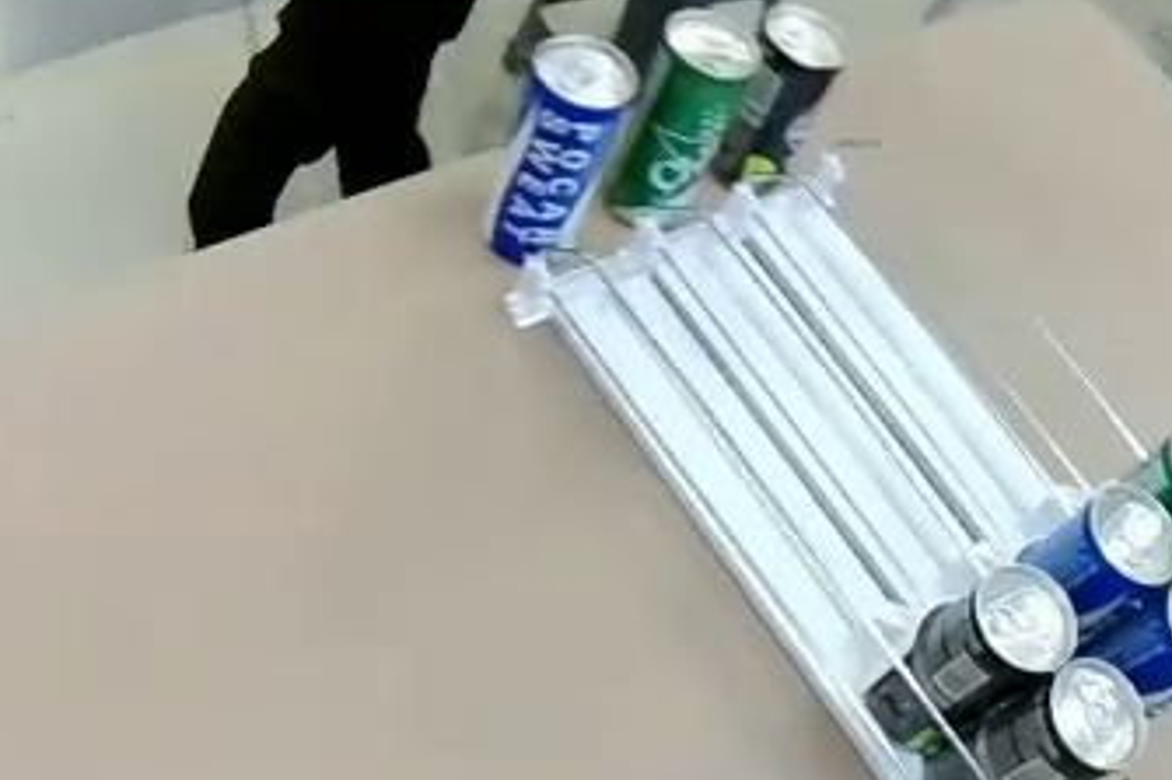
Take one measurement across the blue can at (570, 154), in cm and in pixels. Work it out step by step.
True size ~ 4.6 cm
Endpoints: (516, 140), (604, 164)
Size in pixels = sqrt((604 - 516)**2 + (164 - 140)**2) = 91 px
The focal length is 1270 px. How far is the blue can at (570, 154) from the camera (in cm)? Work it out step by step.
Distance = focal length * true size / size in pixels = 1270 * 4.6 / 91 = 64.2 cm
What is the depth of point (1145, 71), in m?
1.03
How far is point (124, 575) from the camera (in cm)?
54.5
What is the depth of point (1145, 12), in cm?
272.8
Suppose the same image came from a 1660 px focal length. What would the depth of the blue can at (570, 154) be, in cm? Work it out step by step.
Distance = focal length * true size / size in pixels = 1660 * 4.6 / 91 = 83.9 cm
